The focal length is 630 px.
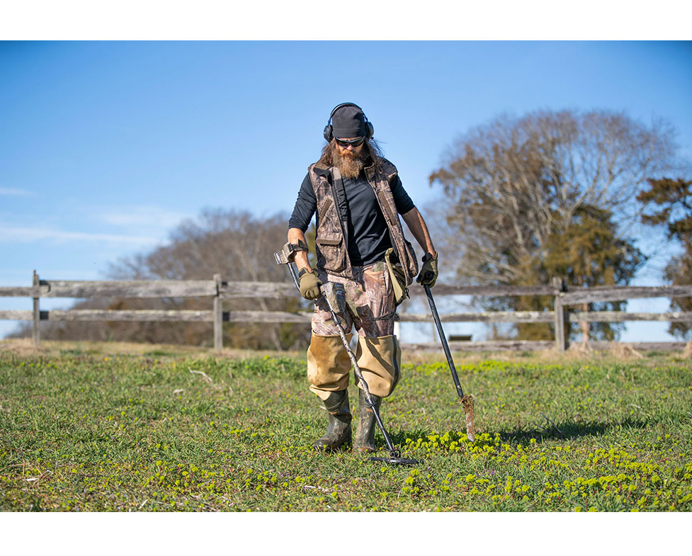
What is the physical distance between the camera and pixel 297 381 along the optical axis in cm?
836

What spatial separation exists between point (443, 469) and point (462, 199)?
26.3 meters

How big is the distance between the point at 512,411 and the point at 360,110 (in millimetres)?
3631

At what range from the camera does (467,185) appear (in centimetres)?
2949

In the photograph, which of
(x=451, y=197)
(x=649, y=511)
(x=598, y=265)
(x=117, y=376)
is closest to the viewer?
(x=649, y=511)

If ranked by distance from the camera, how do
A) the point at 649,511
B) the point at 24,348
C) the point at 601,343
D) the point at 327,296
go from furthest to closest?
the point at 601,343 > the point at 24,348 > the point at 327,296 > the point at 649,511

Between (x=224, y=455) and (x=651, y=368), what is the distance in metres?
7.07

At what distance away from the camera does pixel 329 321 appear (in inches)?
183

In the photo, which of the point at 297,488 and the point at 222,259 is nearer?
the point at 297,488

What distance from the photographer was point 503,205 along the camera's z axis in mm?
28855

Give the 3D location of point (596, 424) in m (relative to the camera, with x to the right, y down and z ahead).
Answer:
(2.26, 1.32, 5.68)

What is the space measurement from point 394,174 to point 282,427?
7.95 ft

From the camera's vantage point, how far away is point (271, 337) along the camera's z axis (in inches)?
1163

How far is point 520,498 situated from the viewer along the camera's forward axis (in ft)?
12.0

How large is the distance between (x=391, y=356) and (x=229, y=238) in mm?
30884

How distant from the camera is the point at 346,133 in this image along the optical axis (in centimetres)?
467

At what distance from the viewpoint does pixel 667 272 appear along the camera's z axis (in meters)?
23.6

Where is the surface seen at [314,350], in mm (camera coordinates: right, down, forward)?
(-239, 548, 4720)

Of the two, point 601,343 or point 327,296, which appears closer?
point 327,296

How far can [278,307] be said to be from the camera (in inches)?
1121

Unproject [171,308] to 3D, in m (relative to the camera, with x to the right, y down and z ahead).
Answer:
(-8.43, 1.47, 30.39)

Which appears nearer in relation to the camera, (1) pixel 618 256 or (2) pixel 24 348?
(2) pixel 24 348

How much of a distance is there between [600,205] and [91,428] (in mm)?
25445
